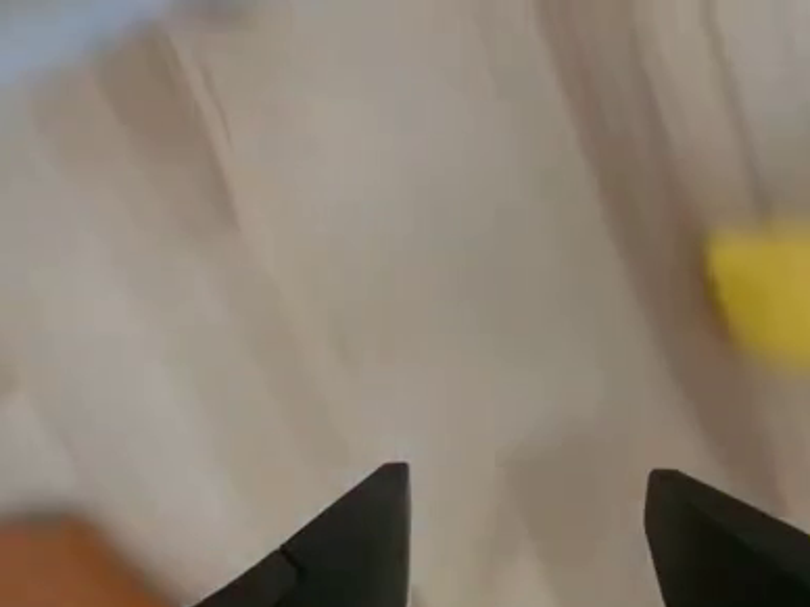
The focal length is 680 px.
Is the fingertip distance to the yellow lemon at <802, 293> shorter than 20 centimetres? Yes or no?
Yes
